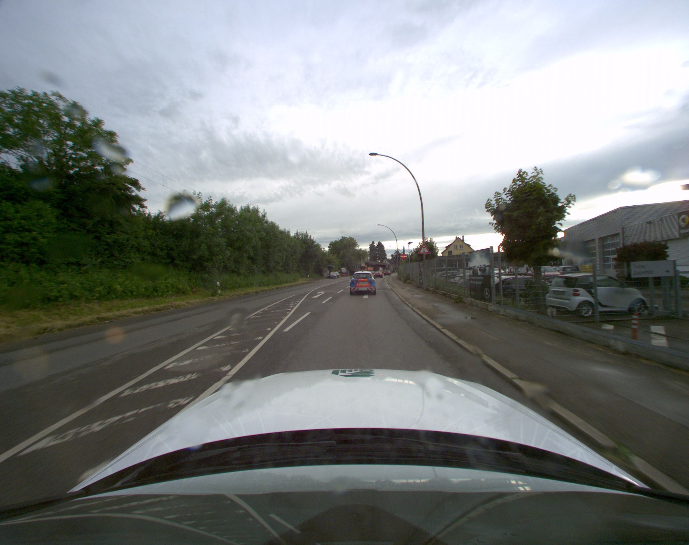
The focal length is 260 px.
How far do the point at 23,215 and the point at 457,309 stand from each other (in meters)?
15.8

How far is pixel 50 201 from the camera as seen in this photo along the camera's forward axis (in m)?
10.7

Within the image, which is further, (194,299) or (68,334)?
(194,299)

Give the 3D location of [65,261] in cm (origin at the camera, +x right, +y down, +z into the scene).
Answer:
(-1070, -34, 973)

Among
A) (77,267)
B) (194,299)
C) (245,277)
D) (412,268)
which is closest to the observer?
(77,267)

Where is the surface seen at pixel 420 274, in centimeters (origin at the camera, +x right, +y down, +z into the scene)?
(583, 30, 2105)

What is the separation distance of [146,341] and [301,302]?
7286mm

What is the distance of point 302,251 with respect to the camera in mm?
46066

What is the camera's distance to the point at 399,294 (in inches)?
614

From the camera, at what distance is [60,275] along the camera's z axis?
388 inches

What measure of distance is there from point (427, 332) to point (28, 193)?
15437 mm

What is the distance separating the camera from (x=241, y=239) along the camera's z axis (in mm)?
22957

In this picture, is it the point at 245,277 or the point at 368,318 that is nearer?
the point at 368,318

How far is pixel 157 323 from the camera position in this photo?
8219mm

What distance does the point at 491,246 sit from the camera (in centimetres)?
847

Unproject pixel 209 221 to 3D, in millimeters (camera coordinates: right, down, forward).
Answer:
(-9990, -3489, 18479)

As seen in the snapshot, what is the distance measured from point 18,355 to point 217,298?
10159 mm

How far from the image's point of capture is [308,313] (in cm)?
938

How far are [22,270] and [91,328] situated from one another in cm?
450

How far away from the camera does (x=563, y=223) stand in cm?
896

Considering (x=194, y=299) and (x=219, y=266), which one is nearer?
(x=194, y=299)

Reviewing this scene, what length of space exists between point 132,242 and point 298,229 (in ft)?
122

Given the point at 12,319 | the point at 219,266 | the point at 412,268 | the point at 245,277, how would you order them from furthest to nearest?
the point at 412,268, the point at 245,277, the point at 219,266, the point at 12,319
